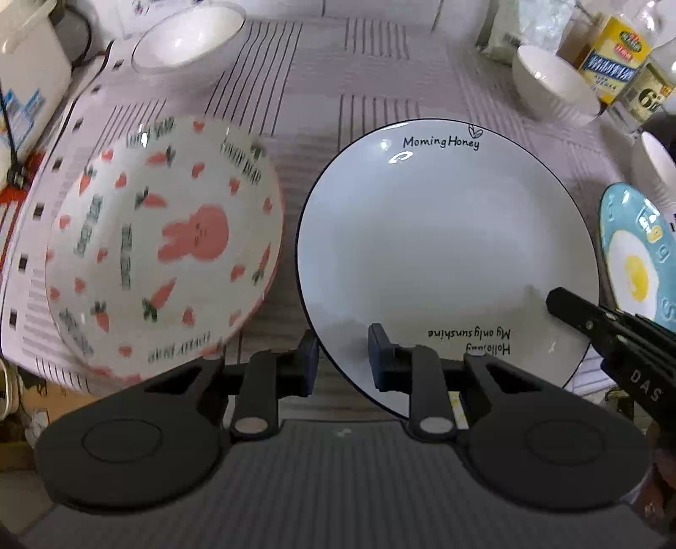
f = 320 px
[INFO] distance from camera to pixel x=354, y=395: 184 mm
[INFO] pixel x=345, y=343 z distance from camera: 151 mm
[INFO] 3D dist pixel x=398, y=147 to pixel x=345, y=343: 128 mm
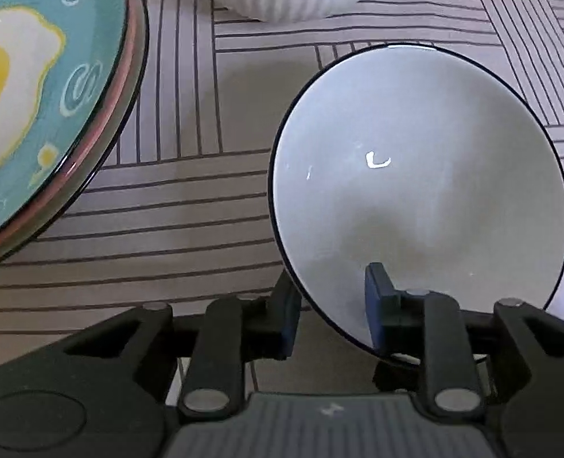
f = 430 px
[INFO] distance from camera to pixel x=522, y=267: 152 mm
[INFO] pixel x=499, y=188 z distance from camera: 163 mm
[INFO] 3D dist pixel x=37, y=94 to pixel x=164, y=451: 189 mm
